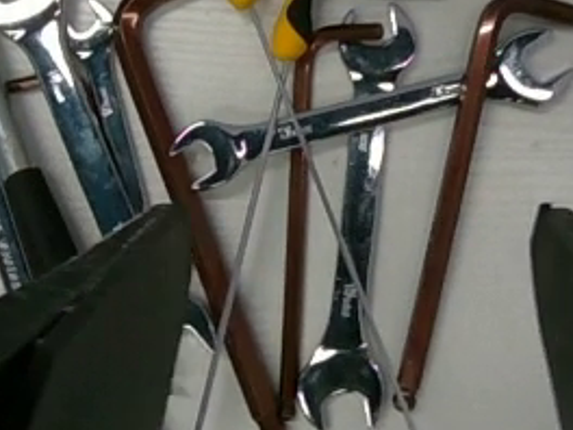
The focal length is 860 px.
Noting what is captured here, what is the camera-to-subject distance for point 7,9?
1.055ft

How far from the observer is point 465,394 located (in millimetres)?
317

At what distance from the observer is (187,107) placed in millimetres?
322

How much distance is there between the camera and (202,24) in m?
0.32

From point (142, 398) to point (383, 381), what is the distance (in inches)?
7.98

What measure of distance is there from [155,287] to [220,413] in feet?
0.67

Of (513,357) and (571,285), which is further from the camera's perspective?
(513,357)

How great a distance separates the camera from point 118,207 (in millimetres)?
321

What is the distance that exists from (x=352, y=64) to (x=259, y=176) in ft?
0.18

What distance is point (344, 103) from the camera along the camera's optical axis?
311 millimetres

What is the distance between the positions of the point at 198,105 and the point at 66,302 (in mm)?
226

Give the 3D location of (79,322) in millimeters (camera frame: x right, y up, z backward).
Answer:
(-23, -12, -100)

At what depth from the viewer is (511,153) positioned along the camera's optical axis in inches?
12.27

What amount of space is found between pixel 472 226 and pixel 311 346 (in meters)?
0.07

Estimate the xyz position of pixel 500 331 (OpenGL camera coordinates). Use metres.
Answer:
(0.079, -0.042, -0.315)

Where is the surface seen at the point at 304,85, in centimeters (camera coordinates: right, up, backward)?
(0.7, 4.8, -31.5)

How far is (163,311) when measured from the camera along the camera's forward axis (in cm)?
13.7

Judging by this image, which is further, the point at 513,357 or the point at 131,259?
the point at 513,357

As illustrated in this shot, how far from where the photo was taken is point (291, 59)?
31.0 centimetres

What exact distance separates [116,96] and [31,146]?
0.122ft
